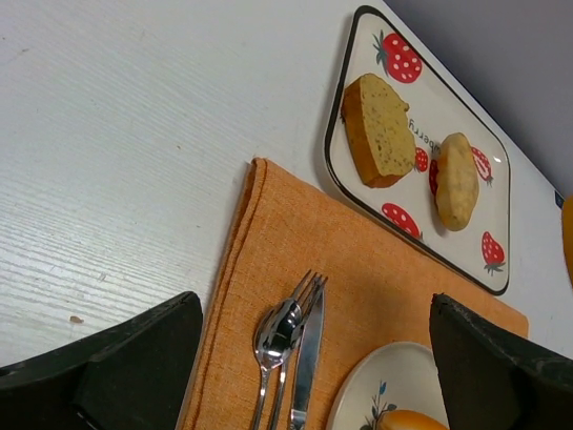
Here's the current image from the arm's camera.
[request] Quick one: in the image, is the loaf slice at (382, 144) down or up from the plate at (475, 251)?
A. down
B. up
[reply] B. up
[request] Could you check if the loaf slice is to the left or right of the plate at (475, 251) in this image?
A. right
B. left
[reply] B. left
